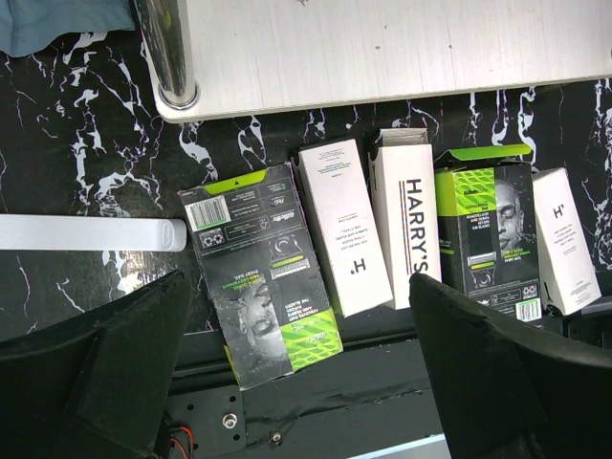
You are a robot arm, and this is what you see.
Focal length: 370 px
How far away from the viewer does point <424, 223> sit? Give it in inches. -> approx. 15.0 inches
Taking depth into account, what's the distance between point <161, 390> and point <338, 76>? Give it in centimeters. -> approx. 28.3 centimeters
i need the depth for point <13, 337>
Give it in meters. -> approx. 0.323 meters
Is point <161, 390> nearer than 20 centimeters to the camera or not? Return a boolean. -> true
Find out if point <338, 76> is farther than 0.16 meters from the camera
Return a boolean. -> true
